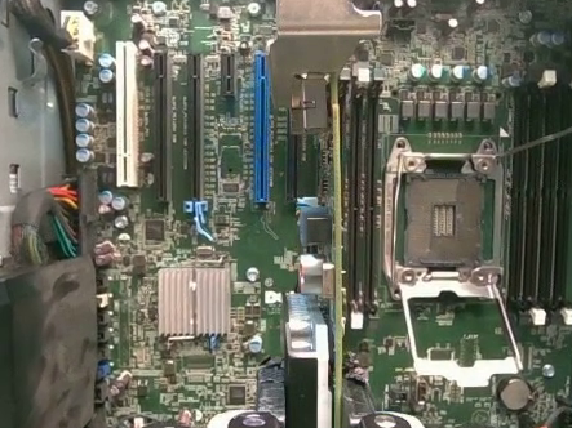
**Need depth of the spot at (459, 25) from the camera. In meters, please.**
I'd estimate 0.320 m.

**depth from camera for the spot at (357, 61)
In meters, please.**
The camera is 0.319 m from the spot at (357, 61).

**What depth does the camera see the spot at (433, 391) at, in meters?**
0.328 m, roughly.

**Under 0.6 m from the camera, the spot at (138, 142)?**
Yes

